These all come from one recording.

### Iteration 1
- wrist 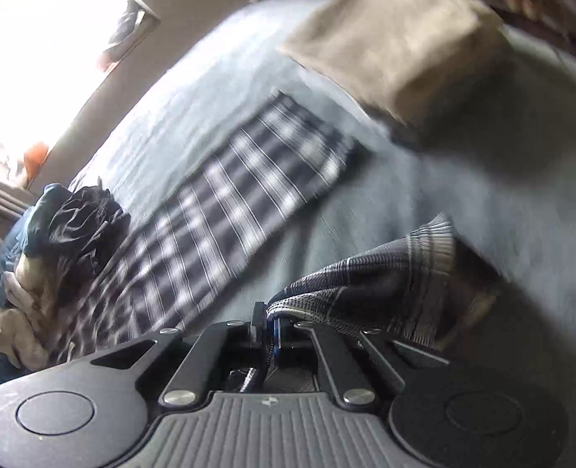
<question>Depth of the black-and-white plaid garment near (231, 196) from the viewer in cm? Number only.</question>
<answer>42.3</answer>

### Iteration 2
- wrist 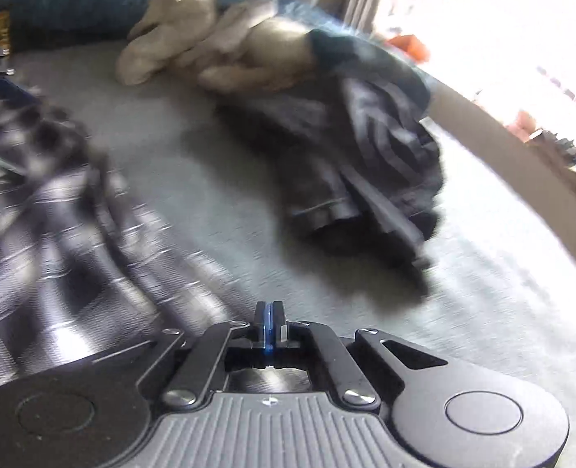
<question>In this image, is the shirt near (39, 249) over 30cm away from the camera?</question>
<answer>No</answer>
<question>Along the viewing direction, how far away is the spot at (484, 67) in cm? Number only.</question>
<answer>141.9</answer>
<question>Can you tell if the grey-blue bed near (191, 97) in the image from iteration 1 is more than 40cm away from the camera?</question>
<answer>Yes</answer>

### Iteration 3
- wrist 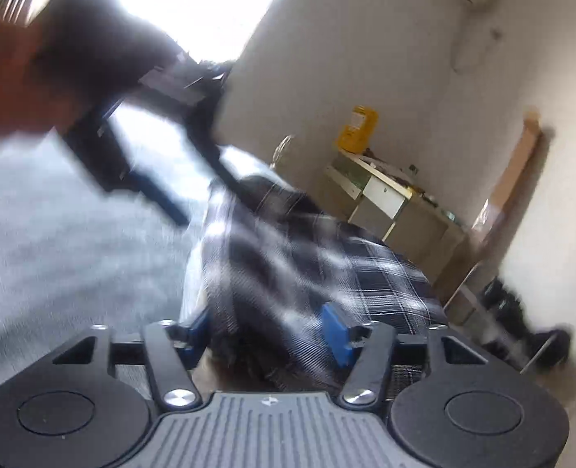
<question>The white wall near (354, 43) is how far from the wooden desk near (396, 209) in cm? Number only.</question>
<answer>106.0</answer>
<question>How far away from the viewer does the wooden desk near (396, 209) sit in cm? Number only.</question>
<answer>113.6</answer>
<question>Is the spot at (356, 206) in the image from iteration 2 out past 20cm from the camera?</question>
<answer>Yes</answer>

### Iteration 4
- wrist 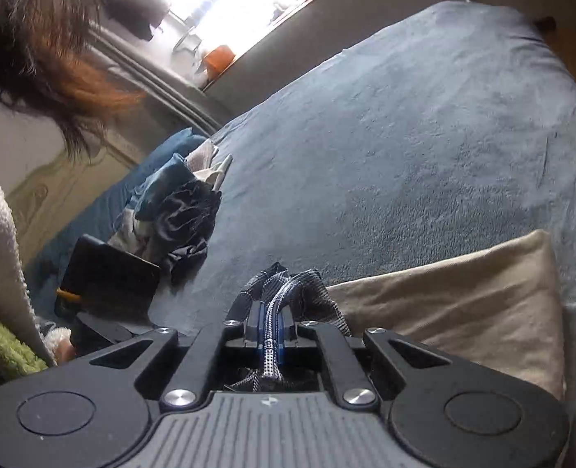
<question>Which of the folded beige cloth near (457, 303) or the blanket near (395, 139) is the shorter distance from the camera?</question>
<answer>folded beige cloth</answer>
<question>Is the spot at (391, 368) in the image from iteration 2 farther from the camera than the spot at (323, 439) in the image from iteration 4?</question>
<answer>Yes</answer>
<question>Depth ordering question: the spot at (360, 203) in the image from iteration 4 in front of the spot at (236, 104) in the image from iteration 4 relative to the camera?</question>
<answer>Yes</answer>
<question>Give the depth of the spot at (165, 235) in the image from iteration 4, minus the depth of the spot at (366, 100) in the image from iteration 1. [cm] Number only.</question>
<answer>49.9</answer>
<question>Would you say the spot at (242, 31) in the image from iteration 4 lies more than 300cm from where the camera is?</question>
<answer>No</answer>
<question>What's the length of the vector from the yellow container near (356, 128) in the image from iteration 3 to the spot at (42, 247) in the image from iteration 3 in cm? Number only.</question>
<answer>158.4</answer>
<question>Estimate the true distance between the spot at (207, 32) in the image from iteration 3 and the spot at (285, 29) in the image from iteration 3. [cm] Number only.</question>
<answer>65.5</answer>
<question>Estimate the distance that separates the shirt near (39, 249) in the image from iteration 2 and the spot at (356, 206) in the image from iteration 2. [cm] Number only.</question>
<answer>25.5</answer>
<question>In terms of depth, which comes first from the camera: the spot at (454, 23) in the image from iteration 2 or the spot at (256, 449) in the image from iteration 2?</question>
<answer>spot at (256, 449) in the image from iteration 2</answer>
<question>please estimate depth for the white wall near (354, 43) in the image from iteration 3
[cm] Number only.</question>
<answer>149.1</answer>
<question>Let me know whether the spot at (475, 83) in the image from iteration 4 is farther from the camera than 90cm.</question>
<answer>No</answer>
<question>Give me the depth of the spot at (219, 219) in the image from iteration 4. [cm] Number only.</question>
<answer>74.6</answer>
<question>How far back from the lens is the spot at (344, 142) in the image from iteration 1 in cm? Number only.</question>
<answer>35.1</answer>
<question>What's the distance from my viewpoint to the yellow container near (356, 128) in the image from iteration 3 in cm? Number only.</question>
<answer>156.1</answer>
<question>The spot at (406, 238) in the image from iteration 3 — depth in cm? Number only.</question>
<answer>119.2</answer>
